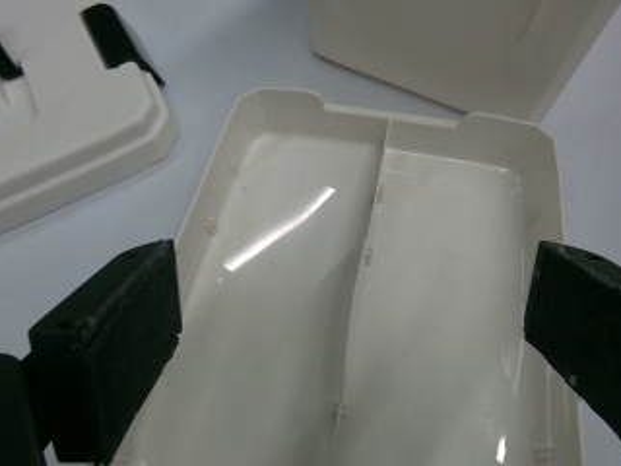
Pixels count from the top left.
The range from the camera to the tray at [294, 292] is 20.4 cm.
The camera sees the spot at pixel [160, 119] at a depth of 24.1 cm.
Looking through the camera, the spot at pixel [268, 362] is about 18.8 cm away.
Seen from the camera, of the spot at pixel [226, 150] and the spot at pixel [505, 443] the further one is the spot at pixel [226, 150].
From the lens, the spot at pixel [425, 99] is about 26.1 cm away.
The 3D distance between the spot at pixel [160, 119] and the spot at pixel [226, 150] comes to 5.1 cm.
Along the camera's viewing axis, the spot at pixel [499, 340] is 18.9 cm out.
